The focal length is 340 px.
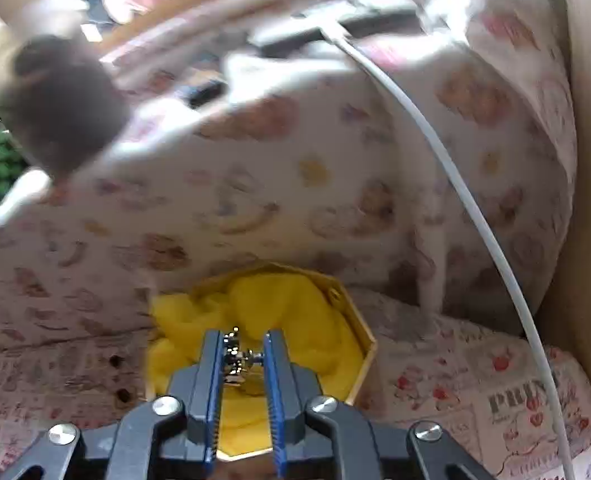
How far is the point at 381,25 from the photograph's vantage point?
150mm

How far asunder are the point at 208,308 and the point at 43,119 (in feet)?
0.51

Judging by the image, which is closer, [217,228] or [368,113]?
[368,113]

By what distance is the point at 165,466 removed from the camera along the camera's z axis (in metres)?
0.06

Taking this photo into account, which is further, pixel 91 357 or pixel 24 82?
pixel 91 357

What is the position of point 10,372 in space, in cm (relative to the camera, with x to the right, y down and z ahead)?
(-31.4, 15.0, 26.3)

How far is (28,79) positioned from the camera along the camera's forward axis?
13.1 centimetres

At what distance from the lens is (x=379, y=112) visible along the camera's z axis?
15.3 cm

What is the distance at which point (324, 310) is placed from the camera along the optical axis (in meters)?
0.20

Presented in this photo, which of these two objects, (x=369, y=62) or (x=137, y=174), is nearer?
(x=369, y=62)

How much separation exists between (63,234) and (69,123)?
0.07m

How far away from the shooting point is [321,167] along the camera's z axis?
0.17m

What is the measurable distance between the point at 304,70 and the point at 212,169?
2.57 inches

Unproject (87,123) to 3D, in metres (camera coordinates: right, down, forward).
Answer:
(-0.120, -0.071, 0.167)

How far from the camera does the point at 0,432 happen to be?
20.5 cm

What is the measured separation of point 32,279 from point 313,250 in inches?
8.62

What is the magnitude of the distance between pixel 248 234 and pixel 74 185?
10.6 centimetres

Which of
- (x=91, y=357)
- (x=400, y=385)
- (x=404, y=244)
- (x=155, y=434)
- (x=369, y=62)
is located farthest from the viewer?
(x=91, y=357)

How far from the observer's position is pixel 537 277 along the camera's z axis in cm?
21.2

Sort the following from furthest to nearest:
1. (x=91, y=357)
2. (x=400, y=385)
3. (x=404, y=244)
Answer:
(x=91, y=357) > (x=404, y=244) > (x=400, y=385)

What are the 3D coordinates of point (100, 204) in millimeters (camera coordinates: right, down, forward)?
(-108, -21, 168)

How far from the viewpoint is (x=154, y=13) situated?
232mm

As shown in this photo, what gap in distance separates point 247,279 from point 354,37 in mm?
153
